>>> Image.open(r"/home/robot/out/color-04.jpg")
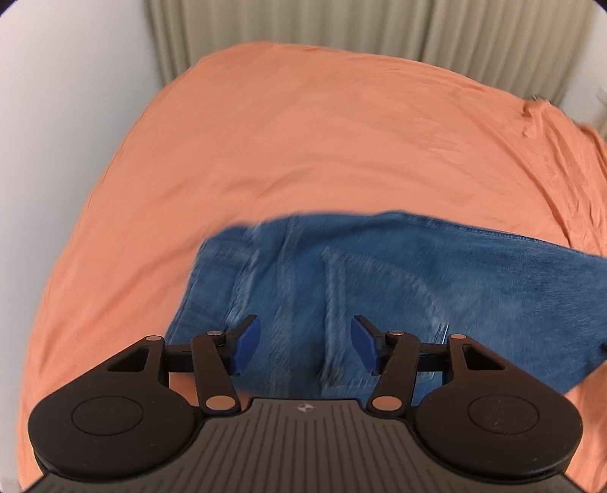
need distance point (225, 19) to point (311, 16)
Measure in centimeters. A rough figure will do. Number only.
43
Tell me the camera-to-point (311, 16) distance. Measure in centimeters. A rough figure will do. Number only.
105
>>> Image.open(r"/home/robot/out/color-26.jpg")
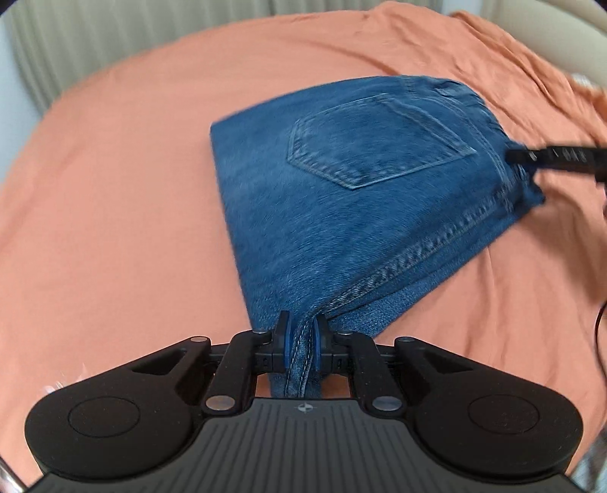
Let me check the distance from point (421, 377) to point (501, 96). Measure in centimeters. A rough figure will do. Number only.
58
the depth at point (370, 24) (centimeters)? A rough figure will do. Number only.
60
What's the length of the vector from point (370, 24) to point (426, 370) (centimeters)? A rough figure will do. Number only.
89
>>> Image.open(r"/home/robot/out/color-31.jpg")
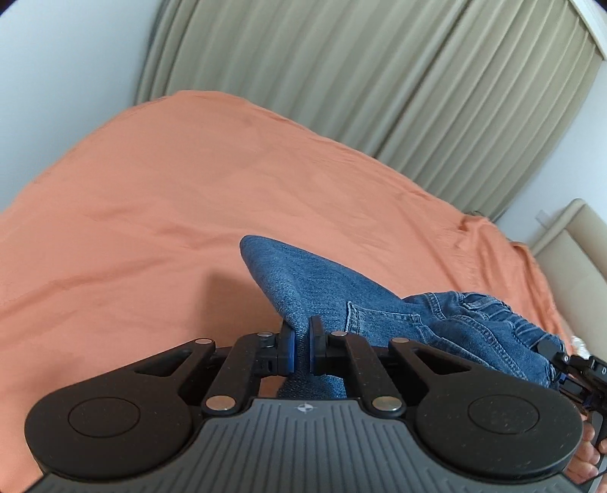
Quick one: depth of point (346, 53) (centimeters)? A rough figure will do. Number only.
118
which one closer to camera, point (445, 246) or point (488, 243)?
point (445, 246)
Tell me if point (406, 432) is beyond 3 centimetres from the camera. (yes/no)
Yes.
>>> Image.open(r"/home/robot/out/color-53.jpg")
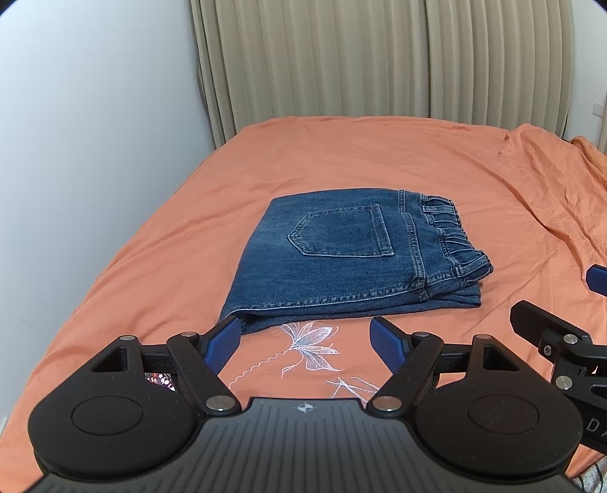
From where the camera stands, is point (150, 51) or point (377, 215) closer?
point (377, 215)
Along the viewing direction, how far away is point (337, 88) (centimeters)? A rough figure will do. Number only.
151
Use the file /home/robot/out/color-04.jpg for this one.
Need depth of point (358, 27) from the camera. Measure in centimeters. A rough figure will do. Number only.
107
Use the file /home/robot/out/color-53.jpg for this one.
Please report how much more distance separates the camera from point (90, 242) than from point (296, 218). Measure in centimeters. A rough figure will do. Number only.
47
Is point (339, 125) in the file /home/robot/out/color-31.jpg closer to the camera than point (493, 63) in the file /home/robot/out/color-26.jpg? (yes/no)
No.
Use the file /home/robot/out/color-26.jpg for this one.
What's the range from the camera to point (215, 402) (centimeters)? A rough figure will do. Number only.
6
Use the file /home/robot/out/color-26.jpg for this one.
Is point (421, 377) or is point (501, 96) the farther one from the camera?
point (501, 96)
